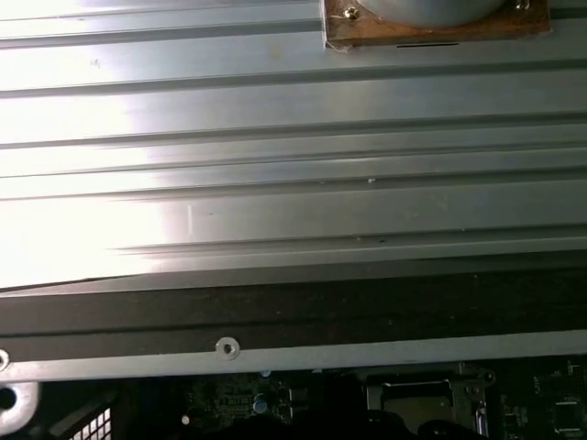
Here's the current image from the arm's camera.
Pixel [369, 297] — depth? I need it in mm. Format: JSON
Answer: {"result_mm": 76}
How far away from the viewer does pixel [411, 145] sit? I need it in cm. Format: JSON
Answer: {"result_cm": 25.6}
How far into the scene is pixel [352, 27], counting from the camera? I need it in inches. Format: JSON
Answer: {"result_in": 10.0}
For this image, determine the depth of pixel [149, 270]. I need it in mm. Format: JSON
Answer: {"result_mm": 253}
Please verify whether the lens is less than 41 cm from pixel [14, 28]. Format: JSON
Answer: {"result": true}
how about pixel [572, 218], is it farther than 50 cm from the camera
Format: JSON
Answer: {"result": false}
